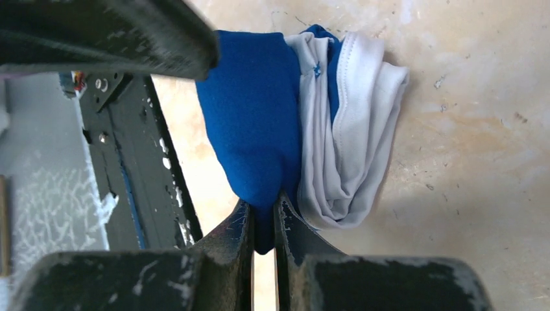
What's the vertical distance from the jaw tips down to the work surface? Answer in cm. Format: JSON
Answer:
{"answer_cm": 2.0}
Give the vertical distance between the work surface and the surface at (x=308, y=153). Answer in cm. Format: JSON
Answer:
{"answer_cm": 2.5}
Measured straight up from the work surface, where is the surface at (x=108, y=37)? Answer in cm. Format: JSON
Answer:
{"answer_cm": 10.7}
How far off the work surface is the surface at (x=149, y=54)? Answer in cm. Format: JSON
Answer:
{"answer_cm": 9.9}
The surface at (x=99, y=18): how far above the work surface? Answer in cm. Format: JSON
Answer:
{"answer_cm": 11.1}
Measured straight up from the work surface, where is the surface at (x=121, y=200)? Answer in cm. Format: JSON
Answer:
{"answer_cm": 0.0}
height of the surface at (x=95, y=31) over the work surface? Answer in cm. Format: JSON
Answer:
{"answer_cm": 11.0}
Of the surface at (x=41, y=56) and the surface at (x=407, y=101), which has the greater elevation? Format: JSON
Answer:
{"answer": "surface at (x=41, y=56)"}
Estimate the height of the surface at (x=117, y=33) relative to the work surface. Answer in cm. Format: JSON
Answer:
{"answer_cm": 10.7}
